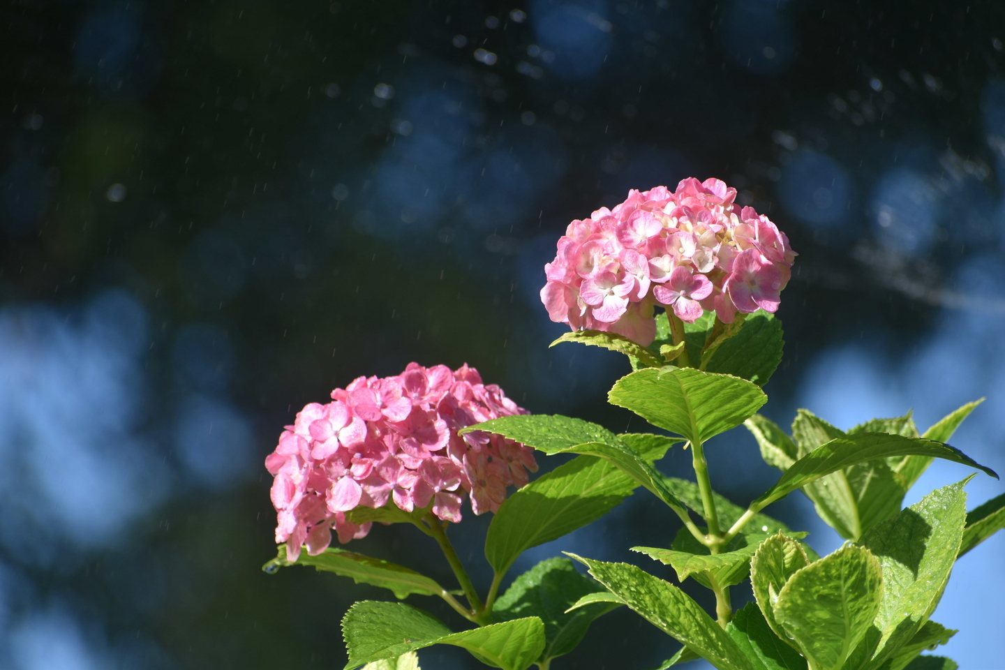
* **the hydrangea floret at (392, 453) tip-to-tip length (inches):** 6
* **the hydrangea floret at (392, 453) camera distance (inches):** 26
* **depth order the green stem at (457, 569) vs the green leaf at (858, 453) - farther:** green stem
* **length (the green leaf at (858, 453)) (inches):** 5
